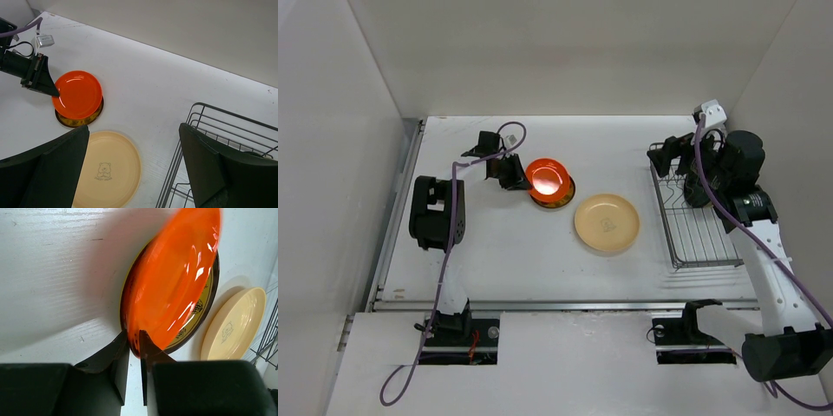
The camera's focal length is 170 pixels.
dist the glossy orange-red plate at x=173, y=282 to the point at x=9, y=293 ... 141 mm
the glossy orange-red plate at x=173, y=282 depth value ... 179 mm
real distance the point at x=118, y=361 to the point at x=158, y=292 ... 101 mm
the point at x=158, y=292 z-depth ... 172 mm
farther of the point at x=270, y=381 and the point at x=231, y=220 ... the point at x=270, y=381
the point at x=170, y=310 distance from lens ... 190 mm
